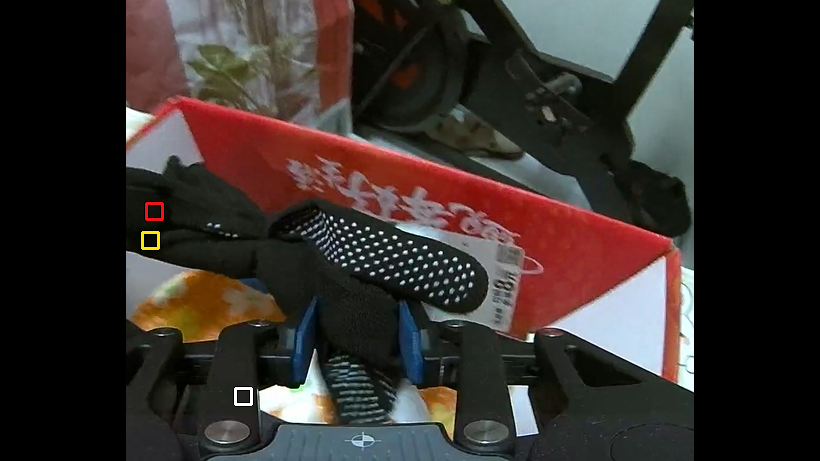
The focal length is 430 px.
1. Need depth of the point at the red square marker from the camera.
Roughly 0.159 m.
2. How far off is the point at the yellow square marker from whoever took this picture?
It's about 0.165 m away.
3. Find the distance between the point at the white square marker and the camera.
The camera is 0.064 m from the point at the white square marker.
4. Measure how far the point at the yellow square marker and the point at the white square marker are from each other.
About 0.133 m apart.
